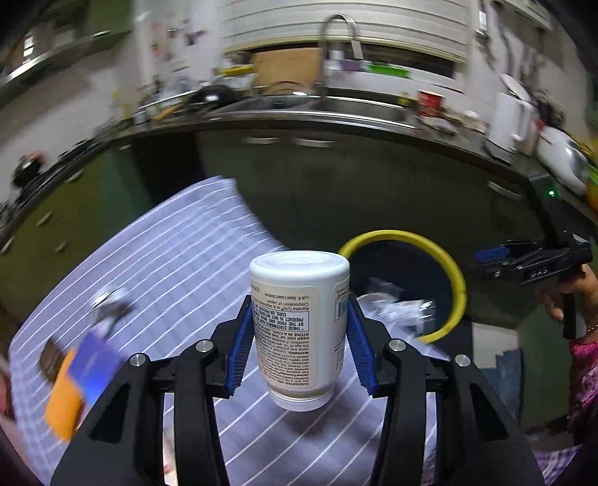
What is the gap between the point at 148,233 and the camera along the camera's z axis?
36.5 centimetres

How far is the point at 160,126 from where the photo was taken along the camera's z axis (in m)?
0.835

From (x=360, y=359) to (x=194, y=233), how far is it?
0.361m

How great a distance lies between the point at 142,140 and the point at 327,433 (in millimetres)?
1329

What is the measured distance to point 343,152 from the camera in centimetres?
64.1

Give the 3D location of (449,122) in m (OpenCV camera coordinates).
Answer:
(0.657, -0.529, 0.714)

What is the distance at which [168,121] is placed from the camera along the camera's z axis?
0.892m

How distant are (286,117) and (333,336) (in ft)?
2.299

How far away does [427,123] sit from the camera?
1.983ft

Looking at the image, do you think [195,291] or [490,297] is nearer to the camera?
[195,291]

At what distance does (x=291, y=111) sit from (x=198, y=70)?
3.285ft

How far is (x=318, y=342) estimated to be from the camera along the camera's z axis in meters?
0.087

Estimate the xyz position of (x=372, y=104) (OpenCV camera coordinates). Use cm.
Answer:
(34.2, -64.4, 85.5)

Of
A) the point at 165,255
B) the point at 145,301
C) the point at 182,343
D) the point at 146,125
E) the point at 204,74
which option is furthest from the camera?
the point at 204,74

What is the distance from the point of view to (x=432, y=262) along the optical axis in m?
0.396

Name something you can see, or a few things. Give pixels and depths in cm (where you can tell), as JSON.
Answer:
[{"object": "white plastic bottle", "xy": [299, 329], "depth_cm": 8.7}, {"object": "yellow-rimmed dark bin", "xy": [458, 276], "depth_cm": 33.4}, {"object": "sink counter", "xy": [336, 108]}, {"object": "orange brush", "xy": [63, 396]}, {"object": "checked tablecloth", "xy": [179, 269], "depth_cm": 31.2}]

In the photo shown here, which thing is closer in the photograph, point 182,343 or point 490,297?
point 182,343

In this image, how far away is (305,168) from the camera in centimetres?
73.0
